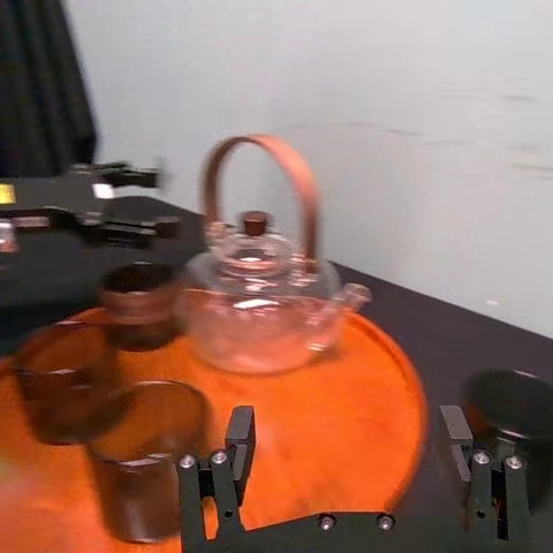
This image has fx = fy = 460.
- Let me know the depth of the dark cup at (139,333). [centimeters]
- 39.3 cm
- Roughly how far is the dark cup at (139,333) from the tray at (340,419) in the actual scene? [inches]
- 7.6 in
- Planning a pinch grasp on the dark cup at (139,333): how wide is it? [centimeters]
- 5.7 cm
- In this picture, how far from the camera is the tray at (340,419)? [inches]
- 13.0 in
